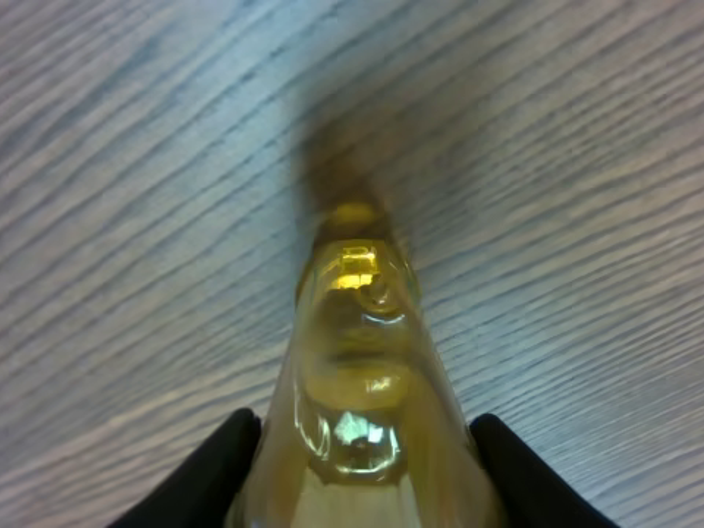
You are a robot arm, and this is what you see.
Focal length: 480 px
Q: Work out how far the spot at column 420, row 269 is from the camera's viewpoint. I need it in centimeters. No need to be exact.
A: It's about 20 cm away.
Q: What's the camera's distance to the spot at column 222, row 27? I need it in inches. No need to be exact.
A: 6 in, roughly.
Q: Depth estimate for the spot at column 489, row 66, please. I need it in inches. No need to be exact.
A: Roughly 7 in.
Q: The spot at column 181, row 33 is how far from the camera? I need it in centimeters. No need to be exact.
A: 17 cm.
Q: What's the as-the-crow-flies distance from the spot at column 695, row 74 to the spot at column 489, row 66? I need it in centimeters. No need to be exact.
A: ~8 cm
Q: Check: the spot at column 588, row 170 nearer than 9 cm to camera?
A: no
